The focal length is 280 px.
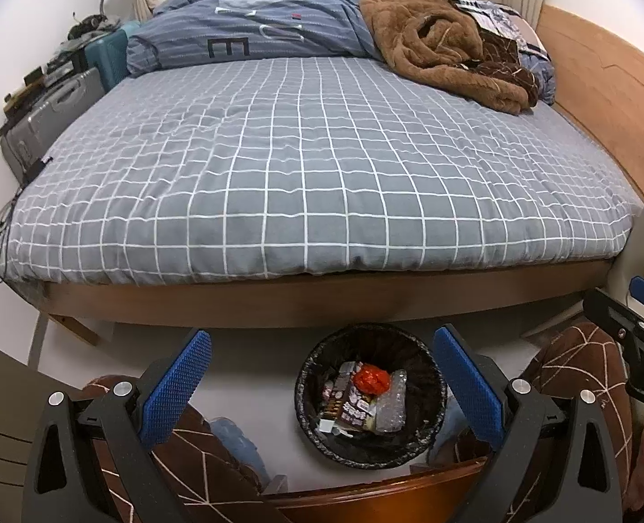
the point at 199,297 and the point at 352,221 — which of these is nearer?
the point at 352,221

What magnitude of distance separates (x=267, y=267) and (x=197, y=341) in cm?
22.4

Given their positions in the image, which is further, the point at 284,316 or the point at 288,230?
the point at 284,316

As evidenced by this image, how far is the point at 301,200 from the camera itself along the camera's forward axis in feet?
1.071

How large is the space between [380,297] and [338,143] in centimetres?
25.7

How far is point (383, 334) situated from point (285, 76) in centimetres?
71.6

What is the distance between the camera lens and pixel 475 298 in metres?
0.476

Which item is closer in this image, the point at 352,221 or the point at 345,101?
the point at 352,221

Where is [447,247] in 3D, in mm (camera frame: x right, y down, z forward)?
(161, -17, 329)

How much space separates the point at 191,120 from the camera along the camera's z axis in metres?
0.456

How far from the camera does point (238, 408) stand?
0.634m

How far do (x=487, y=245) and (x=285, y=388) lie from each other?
1.944 ft

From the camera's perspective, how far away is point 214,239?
311mm

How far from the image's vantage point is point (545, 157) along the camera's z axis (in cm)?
48.1

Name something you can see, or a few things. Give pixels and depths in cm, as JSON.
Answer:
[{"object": "red wrapper", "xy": [371, 379], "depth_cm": 54.7}, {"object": "trash bin", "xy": [323, 444], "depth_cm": 39.5}, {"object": "bed", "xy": [314, 176], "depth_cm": 34.8}]

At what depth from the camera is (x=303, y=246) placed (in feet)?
1.018

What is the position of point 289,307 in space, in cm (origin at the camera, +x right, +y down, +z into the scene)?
(-5.3, 7.5, 44.2)

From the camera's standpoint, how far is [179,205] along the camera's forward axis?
315mm
